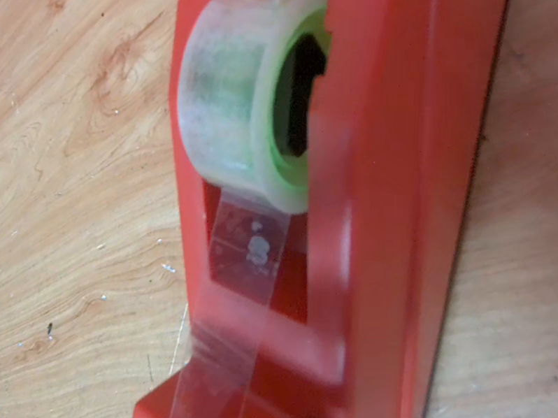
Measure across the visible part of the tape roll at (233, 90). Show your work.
Actual span ≈ 2.6 cm
Edges: (180, 81), (309, 99)
Span in the image = sqrt((309 - 180)^2 + (99 - 81)^2) = 130 px
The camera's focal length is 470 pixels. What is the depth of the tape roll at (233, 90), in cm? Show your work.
Depth = focal length * actual span / span in the image = 470 * 2.6 / 130 = 9.4 cm
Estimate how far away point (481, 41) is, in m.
0.109
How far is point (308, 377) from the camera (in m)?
0.104
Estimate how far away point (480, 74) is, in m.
0.114
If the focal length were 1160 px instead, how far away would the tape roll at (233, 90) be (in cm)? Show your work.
Depth = focal length * actual span / span in the image = 1160 * 2.6 / 130 = 23.2 cm
